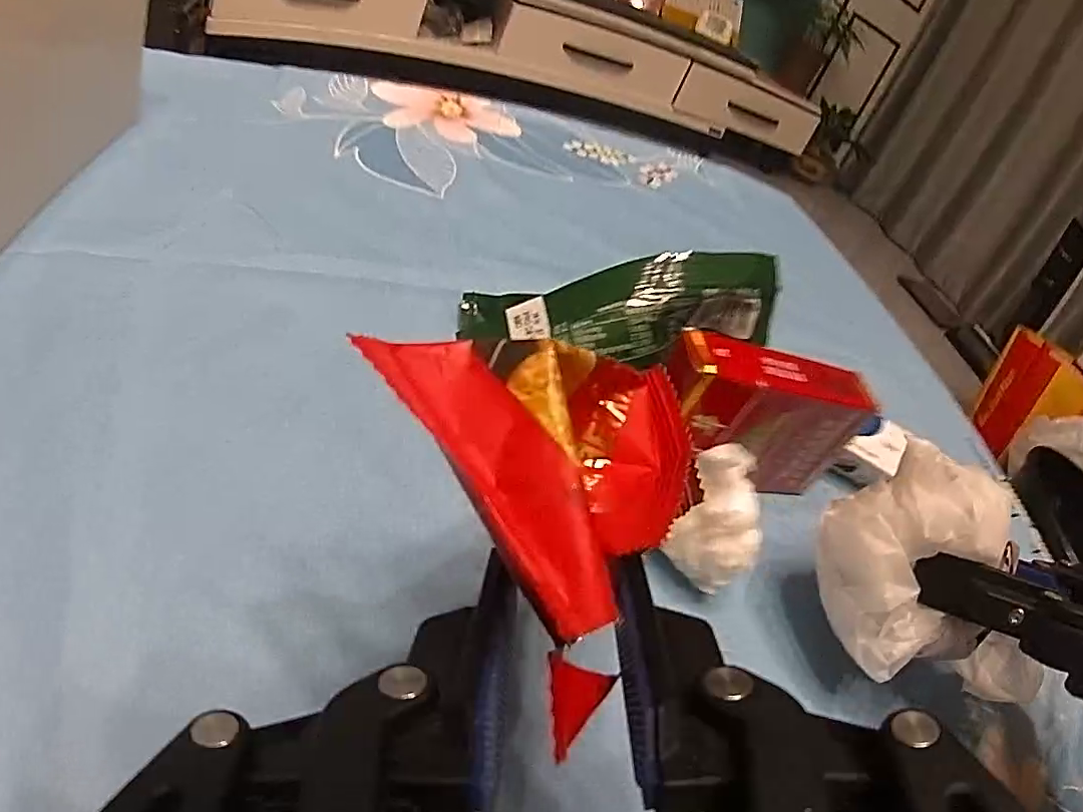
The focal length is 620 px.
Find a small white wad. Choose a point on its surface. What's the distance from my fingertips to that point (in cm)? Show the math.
Where the fingertips would meet: at (560, 576), depth: about 13.1 cm
Small white wad: at (718, 517), depth: about 18.2 cm
Ahead = object depth - fingertip depth = 18.2 - 13.1 = 5.1 cm
Right of the fingertips: about 4.8 cm
Down from the fingertips: about -0.4 cm
Total distance = sqrt(ahead^2 + right^2 + down^2) = sqrt(5.1^2 + 4.8^2 + (-0.4)^2) = 7.0 cm
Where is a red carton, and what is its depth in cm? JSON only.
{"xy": [773, 402], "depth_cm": 20.5}
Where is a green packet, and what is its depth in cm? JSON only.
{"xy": [638, 302], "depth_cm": 22.0}
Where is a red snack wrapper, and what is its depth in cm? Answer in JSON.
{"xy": [532, 462], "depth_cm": 8.4}
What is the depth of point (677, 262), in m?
0.23
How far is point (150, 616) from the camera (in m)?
0.13
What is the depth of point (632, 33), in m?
1.58
